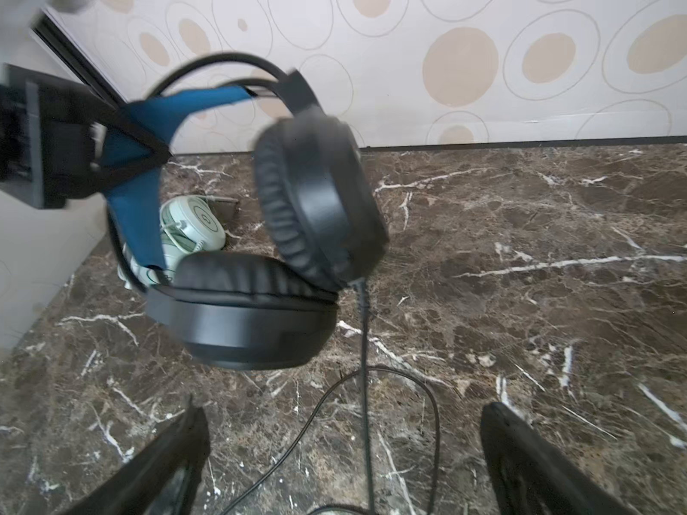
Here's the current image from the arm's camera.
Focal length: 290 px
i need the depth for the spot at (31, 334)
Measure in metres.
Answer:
0.560
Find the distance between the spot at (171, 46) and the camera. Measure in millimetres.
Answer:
544
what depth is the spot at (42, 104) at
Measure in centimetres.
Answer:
14.4
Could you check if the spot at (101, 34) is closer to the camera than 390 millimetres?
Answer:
no
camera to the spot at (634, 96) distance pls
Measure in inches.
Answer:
14.6
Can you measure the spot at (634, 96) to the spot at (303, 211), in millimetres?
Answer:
496
